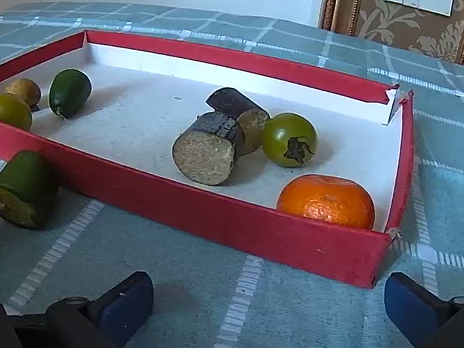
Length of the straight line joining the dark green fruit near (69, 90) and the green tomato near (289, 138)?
0.164 m

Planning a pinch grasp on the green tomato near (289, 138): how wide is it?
0.033 m

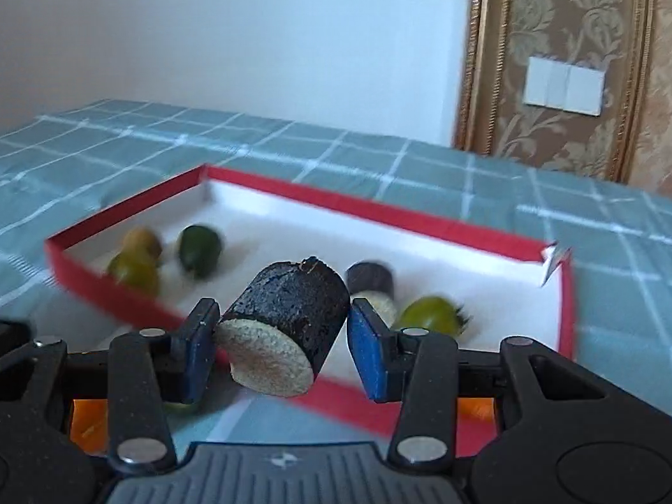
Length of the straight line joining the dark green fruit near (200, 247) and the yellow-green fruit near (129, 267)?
0.056 m

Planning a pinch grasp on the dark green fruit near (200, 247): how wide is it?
0.029 m

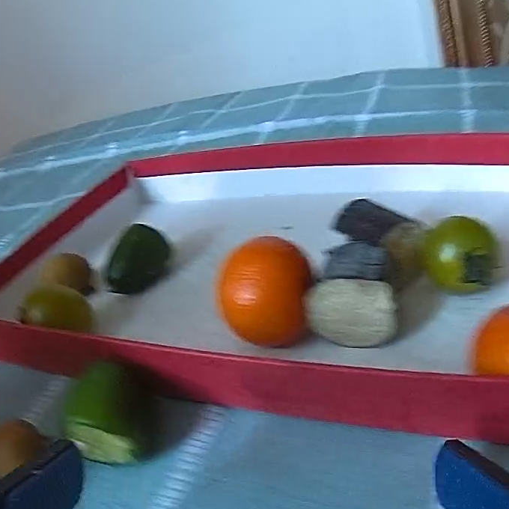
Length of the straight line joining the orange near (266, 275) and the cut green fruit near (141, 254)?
0.101 m

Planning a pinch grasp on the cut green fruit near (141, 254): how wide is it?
0.030 m

